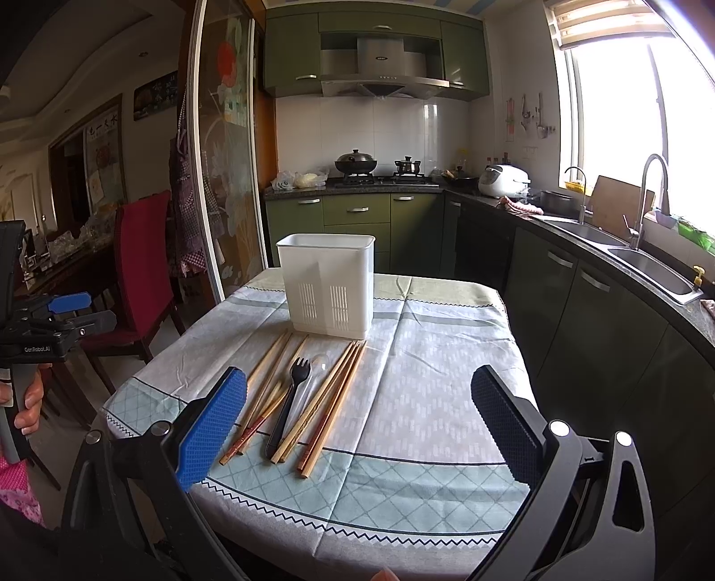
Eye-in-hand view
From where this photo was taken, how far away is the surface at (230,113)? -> 1125 mm
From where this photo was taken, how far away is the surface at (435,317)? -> 498 mm
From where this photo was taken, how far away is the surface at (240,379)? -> 107 mm
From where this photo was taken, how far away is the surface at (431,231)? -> 1954 mm
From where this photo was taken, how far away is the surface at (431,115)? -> 2012 mm
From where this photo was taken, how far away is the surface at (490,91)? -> 1559 mm
